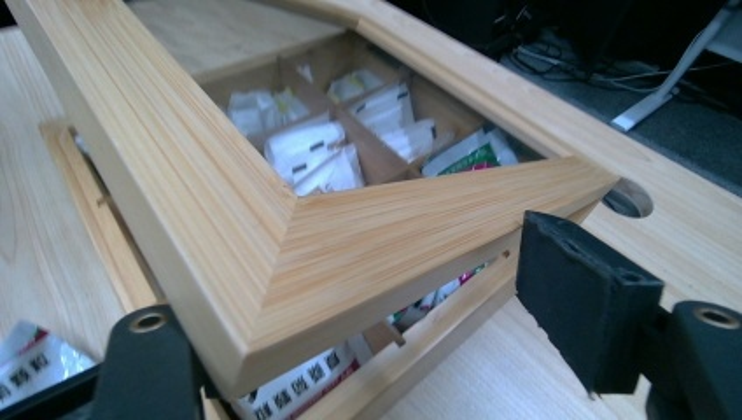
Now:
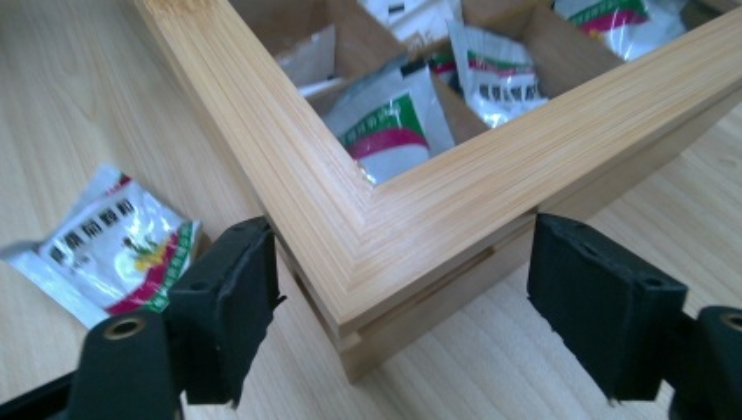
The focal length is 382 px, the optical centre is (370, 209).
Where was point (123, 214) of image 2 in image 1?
[36, 370]
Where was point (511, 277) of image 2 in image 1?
[410, 394]
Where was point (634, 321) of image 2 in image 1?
on the gripper
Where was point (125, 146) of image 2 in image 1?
[45, 288]
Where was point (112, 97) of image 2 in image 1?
[36, 236]
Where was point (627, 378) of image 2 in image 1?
on the gripper
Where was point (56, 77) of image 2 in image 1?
out of view
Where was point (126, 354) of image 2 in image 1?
on the gripper
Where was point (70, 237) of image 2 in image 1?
out of view
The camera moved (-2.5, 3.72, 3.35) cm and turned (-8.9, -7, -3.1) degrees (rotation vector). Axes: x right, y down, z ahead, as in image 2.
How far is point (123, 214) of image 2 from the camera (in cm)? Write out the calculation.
Same point in image 1: (36, 370)
Lens distortion: small
Corrected for the turn = (36, 370) rotated by (8.9, 7, 3.1) degrees = (117, 279)
Parallax in y = 279 - 214 = 65 px
Pixels from centre = 279 - 209 = 70 px
Depth = (focal length * move down - pixels from centre * move ahead) / parallax = (382 * 3.72 - 70 * 3.35) / 65 = (1421.04 - 234.5) / 65 = 1186.54 / 65 = 18.3 cm
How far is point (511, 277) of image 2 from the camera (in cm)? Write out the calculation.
Same point in image 1: (410, 394)
Lens distortion: small
Corrected for the turn = (410, 394) rotated by (8.9, 7, 3.1) degrees = (446, 331)
Parallax in x = 446 - 511 = -65 px
Pixels from centre = 446 - 370 = 76 px
Depth = (focal length * move right - pixels from centre * move ahead) / parallax = (382 * (-2.5) - 76 * 3.35) / (-65) = (-955 - 254.6) / (-65) = -1209.6 / (-65) = 18.6 cm
